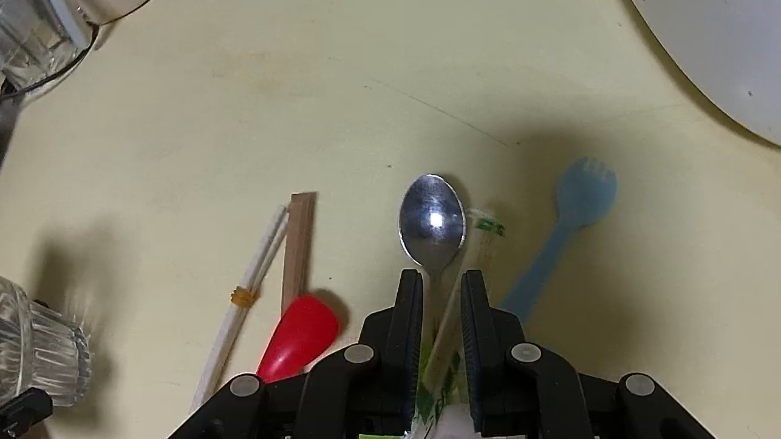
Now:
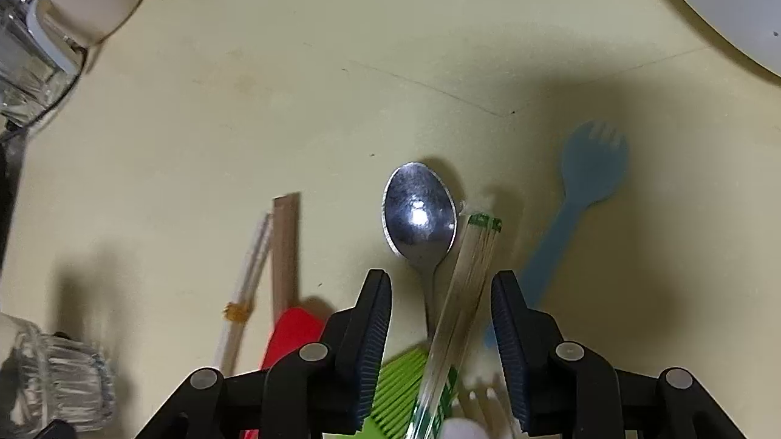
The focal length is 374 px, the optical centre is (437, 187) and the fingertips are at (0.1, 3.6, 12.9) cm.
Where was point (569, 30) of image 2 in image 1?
[571, 76]
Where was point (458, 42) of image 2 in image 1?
[471, 74]
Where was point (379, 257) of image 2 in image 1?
[391, 256]
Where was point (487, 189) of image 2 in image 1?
[490, 205]
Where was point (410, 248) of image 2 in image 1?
[422, 249]
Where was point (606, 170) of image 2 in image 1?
[596, 200]
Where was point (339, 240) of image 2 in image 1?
[351, 238]
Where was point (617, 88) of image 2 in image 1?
[610, 131]
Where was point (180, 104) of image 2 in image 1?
[196, 94]
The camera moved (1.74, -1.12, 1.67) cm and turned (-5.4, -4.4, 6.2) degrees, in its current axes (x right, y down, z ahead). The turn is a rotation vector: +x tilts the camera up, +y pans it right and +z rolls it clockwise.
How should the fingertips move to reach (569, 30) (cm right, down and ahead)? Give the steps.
Match in image 1: (571, 76)
Lens distortion: too large to triangulate
Depth: about 17.0 cm
Right of the camera: about 6.7 cm
Down from the camera: about -8.0 cm
From the fingertips = (right, down, depth) - fingertips = (6.7, -8.0, 17.0) - (0.1, 3.6, 12.9) = (6.6, -11.6, 4.1) cm
Would the fingertips close on that exact spot? no
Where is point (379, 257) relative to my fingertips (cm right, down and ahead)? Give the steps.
Match in image 1: (391, 256)
Lens distortion: small
Corrected for the turn = (391, 256) rotated by (5.4, 4.4, -6.2) degrees = (426, 223)
Shift in x = 426 - 379 = 47 px
Pixels from centre = 426 - 437 = -11 px
Depth = (focal length * move right - pixels from centre * move ahead) / shift = (374 * 1.74 - (-11) * 1.67) / 47 = (650.76 - (-18.37)) / 47 = 669.13 / 47 = 14.2 cm
Right of the camera = (x - centre x) * depth / focal length = (379 - 437) * 14.2 / 374 = -2.2 cm
Down from the camera = (y - centre y) * depth / focal length = (257 - 187) * 14.2 / 374 = 2.7 cm
From the fingertips = (right, down, depth) - fingertips = (-2.2, 2.7, 14.2) - (0.1, 3.6, 12.9) = (-2.3, -0.9, 1.3) cm
Would the fingertips close on that exact spot? maybe
